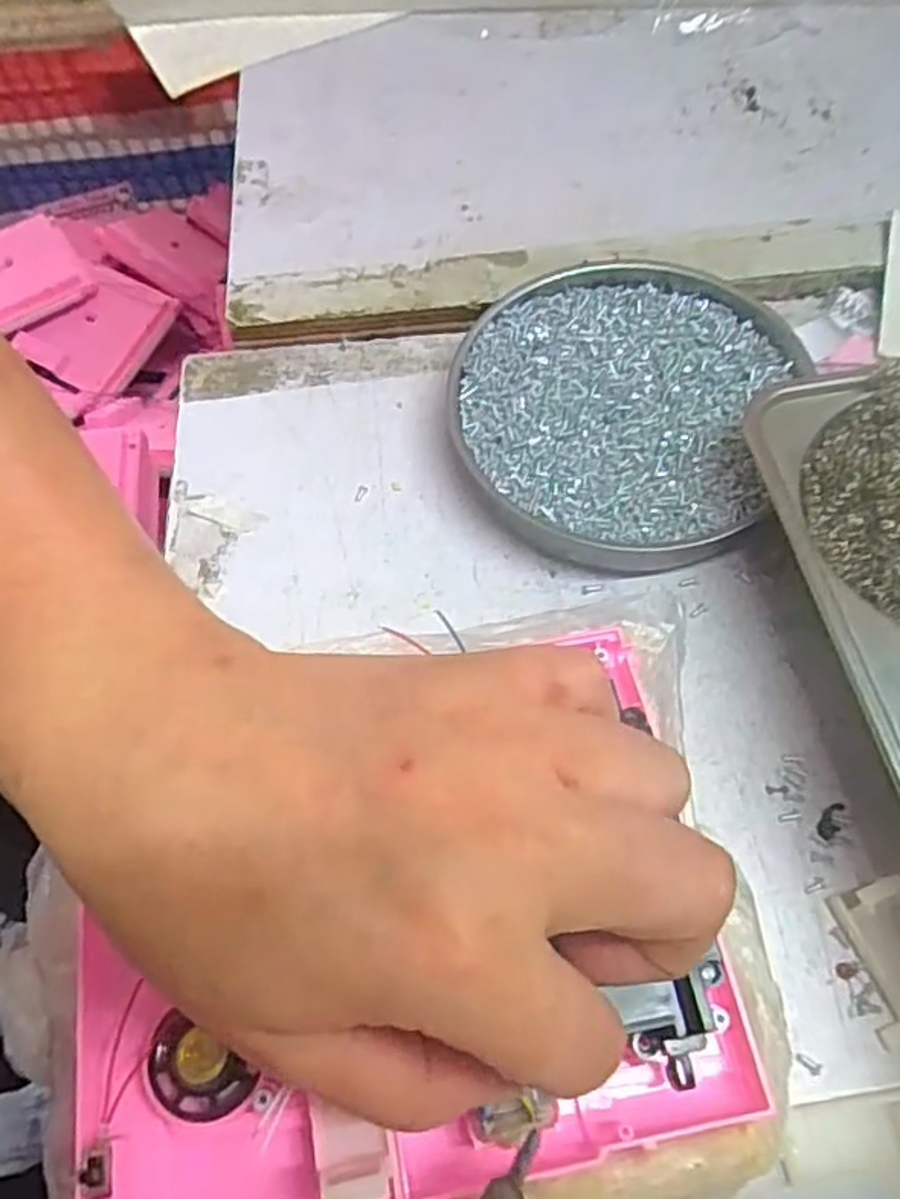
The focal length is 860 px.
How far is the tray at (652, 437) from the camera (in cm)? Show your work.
Edge pixels: (448, 372), (814, 372)
True size ≈ 14.2 cm
Size in the image = 814 - 448 = 366 px
Depth = focal length * true size / size in the image = 860 * 14.2 / 366 = 33.4 cm
